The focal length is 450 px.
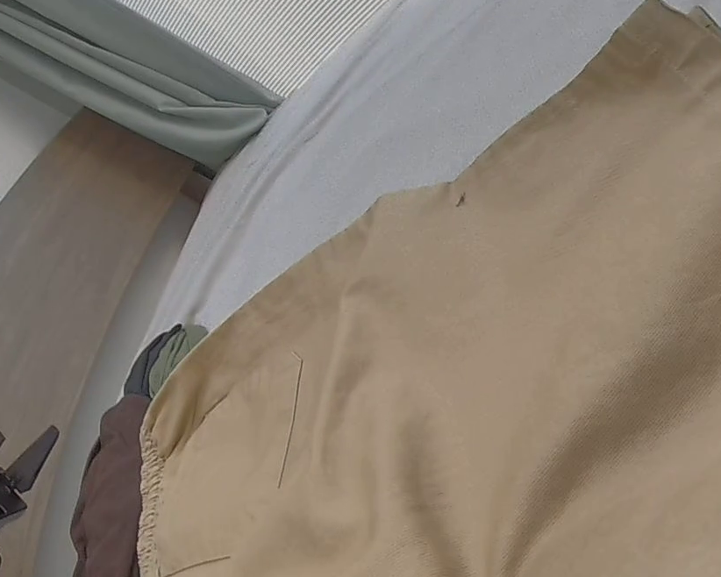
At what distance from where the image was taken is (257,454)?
24.2cm

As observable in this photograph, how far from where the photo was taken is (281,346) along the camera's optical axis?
27.7cm

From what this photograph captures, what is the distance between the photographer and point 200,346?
0.326 m

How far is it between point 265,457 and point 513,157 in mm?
192

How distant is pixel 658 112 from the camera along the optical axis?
14.1 cm

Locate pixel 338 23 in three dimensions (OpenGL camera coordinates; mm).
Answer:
(-92, 713, -1200)

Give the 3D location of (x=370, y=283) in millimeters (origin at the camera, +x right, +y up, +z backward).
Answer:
(5, 2, -215)

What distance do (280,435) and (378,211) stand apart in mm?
126

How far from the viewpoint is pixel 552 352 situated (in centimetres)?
12.0

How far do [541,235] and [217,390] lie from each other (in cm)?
24.8

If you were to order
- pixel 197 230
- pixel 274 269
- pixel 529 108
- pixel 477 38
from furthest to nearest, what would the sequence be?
pixel 197 230 > pixel 274 269 > pixel 477 38 > pixel 529 108

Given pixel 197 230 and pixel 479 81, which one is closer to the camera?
pixel 479 81

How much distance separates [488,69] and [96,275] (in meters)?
1.107

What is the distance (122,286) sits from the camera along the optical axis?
45.29 inches

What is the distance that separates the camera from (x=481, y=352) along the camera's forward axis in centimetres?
14.6

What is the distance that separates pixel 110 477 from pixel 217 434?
33.0cm

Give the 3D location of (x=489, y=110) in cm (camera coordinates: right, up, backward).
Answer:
(7.6, 11.5, -27.8)

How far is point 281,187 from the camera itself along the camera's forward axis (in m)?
0.634

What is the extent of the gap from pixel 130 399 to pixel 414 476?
560mm

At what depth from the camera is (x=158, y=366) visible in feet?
1.869

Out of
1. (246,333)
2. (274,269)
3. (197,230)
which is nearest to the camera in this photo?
(246,333)

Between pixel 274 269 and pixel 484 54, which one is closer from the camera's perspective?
pixel 484 54

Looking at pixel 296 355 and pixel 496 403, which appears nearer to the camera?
pixel 496 403
